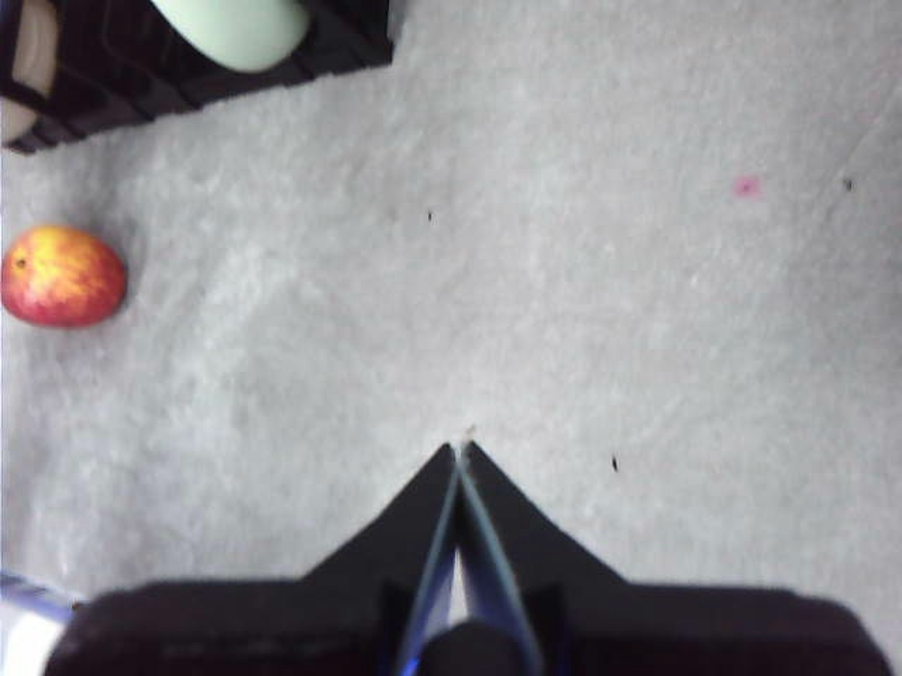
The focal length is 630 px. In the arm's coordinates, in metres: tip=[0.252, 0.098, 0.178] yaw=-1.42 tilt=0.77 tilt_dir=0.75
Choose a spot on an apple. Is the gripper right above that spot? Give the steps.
Apple: pixel (64, 276)
Spot straight below the gripper: (640, 478)
Error right in the picture ≈ -0.358 m
Error up in the picture ≈ 0.128 m
Picture right, in the arm's axes = (cos(yaw), sin(yaw)) = (cos(-1.42), sin(-1.42)) = (0.150, -0.989)
Picture up, in the arm's axes = (-sin(yaw), cos(yaw)) = (0.989, 0.150)
Move = error right × picture right + error up × picture up = -0.358 × (0.150, -0.989) + 0.128 × (0.989, 0.150) = (0.073, 0.373) m
New position = tip + move = (0.252, 0.098) + (0.073, 0.373) = (0.325, 0.471) m
Length of the move = √(0.073² + 0.373²) = 0.380 m
Lined up (within 0.02 m)? 0.380 ≥ 0.02, so no
